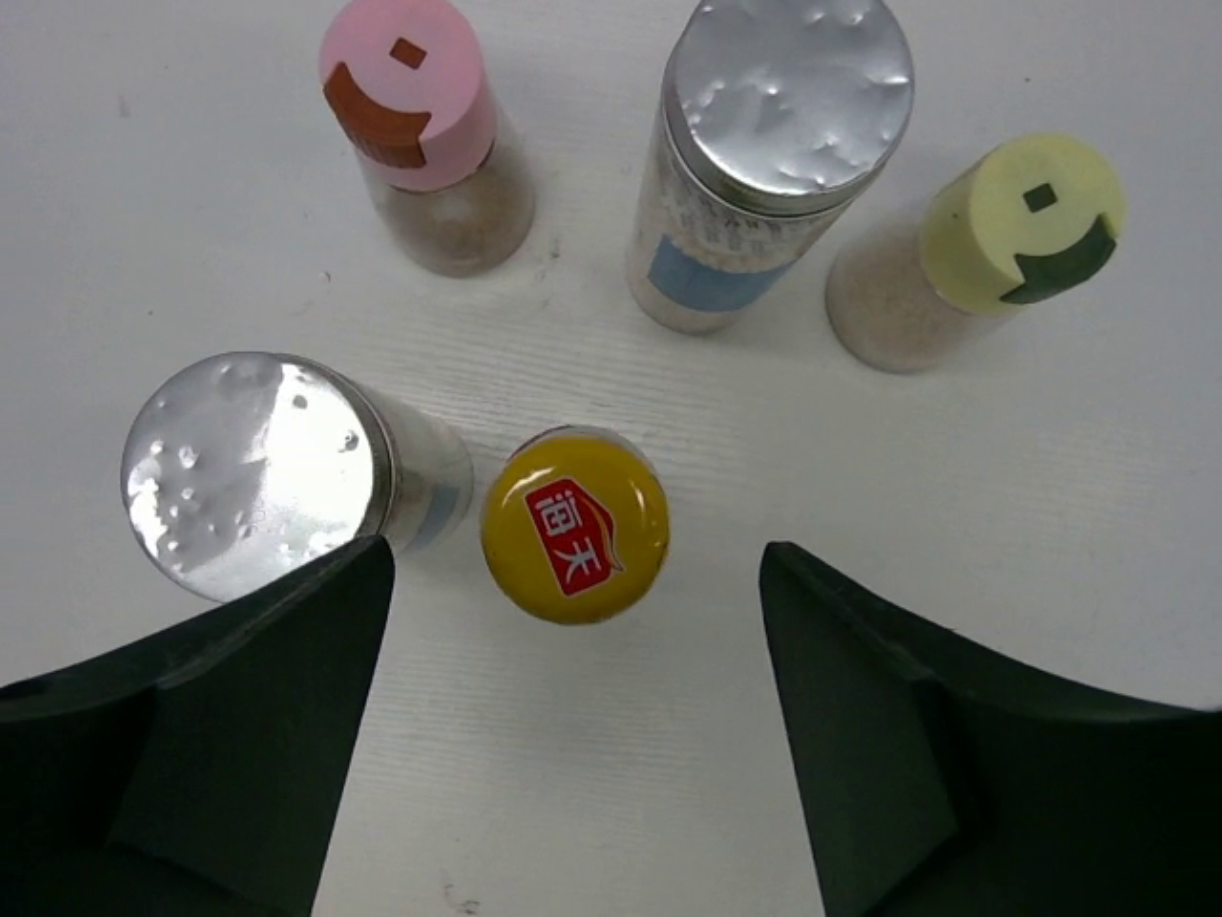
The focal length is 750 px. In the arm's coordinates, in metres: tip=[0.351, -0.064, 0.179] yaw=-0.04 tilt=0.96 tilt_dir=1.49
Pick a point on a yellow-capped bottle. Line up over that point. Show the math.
Yellow-capped bottle: at (575, 526)
Spot straight below the gripper: (573, 557)
Offset right in the picture ≈ 0.000 m
Offset up in the picture ≈ 0.006 m
Picture right, in the arm's axes = (cos(yaw), sin(yaw)) = (cos(-0.04), sin(-0.04)) = (0.999, -0.040)
Picture up, in the arm's axes = (-sin(yaw), cos(yaw)) = (0.040, 0.999)
Move = offset right × picture right + offset up × picture up = 0.000 × (0.999, -0.040) + 0.006 × (0.040, 0.999) = (0.000, 0.006) m
New position = tip + move = (0.351, -0.064) + (0.000, 0.006) = (0.351, -0.058) m
Length of the move = √(0.000² + 0.006²) = 0.006 m
Lined up to begin with (within 0.02 m)? 0.006 < 0.02, so yes
